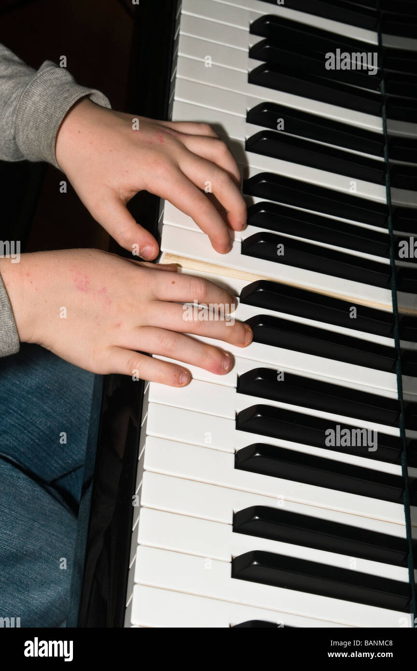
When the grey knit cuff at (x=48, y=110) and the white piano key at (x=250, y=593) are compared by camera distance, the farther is the grey knit cuff.
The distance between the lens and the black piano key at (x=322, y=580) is 48.9 cm.
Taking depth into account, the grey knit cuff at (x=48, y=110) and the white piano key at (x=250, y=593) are 31.1 cm apart.
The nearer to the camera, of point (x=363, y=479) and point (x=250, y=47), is point (x=363, y=479).
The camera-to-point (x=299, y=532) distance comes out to 49.4 cm.
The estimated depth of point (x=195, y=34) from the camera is 61.3 cm.
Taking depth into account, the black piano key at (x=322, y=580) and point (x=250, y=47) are 35.1 cm apart.
